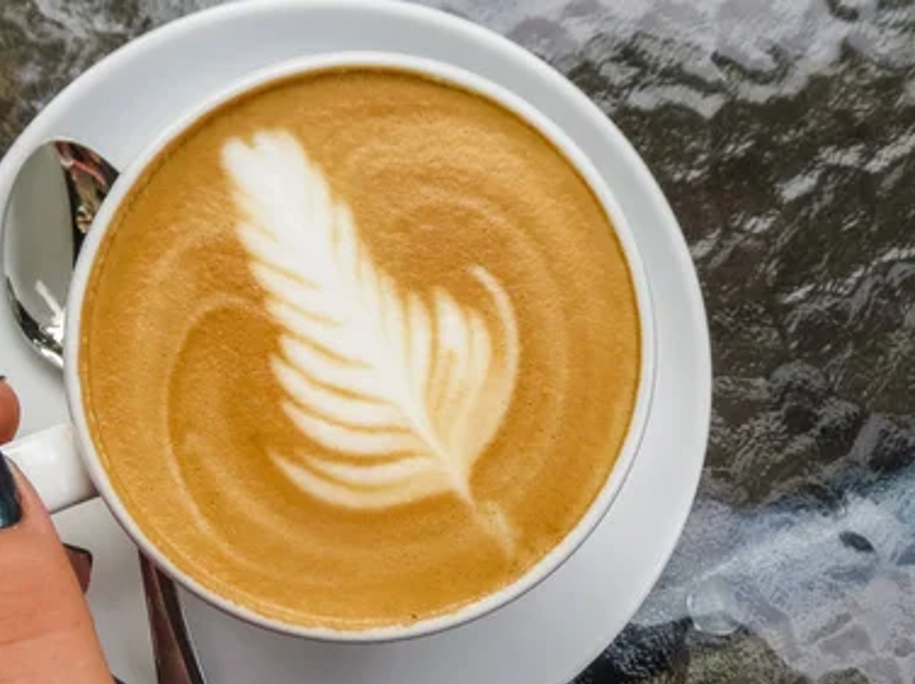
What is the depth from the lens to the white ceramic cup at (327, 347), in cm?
18.7
